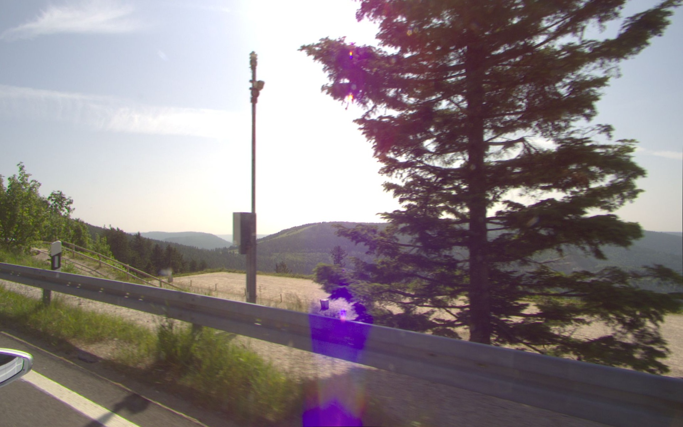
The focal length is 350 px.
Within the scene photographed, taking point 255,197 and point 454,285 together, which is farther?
point 454,285

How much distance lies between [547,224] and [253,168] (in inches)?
193

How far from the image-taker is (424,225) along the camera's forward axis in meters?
6.56

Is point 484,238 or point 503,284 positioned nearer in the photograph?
point 484,238

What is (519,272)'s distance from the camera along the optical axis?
7.29m

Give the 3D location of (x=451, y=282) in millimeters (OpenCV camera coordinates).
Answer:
(2640, 1449, 8396)

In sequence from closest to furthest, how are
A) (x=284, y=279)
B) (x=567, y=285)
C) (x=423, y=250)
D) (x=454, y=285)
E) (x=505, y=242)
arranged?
(x=567, y=285) < (x=505, y=242) < (x=423, y=250) < (x=454, y=285) < (x=284, y=279)

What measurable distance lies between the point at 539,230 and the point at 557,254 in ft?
14.7

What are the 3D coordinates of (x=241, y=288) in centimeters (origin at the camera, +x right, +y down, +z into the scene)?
(-1628, 1066, 5670)

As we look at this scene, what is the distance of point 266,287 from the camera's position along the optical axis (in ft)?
188

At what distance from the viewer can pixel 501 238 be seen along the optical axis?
748 cm

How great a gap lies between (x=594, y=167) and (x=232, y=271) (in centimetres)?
7969

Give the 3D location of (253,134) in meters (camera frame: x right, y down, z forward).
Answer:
(-1.67, -1.54, 6.58)

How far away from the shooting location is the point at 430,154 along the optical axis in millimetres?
8162

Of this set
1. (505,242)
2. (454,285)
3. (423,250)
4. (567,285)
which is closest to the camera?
(567,285)

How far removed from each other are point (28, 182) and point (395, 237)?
20.7 m

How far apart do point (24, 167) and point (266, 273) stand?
55.4 metres

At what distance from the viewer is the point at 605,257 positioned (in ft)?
15.7

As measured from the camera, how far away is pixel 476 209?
613cm

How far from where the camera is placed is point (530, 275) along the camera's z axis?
25.1 ft

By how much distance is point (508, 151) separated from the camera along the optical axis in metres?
7.36

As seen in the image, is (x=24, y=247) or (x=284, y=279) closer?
(x=24, y=247)

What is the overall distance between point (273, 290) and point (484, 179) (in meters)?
50.6
